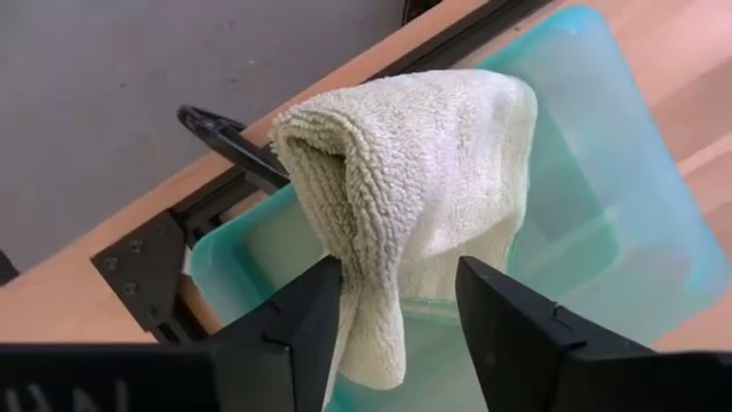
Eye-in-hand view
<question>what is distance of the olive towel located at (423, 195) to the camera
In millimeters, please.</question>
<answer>around 115 millimeters</answer>
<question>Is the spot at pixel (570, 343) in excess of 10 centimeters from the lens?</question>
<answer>no</answer>
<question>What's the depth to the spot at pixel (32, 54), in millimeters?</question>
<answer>around 998 millimeters</answer>
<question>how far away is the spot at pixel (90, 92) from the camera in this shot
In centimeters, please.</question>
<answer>around 100.8 centimeters</answer>
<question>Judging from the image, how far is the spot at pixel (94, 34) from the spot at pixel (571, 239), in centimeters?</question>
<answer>around 126.3 centimeters</answer>
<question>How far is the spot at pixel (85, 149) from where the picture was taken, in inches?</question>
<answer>around 40.2 inches</answer>
